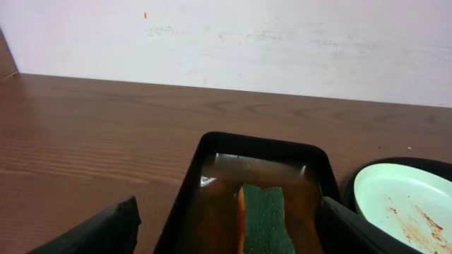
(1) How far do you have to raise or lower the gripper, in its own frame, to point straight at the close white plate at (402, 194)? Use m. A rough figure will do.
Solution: down by 0.15 metres
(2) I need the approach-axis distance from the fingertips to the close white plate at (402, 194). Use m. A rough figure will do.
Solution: 0.18 metres
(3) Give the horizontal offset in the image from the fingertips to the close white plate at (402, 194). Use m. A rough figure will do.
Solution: right by 0.25 metres
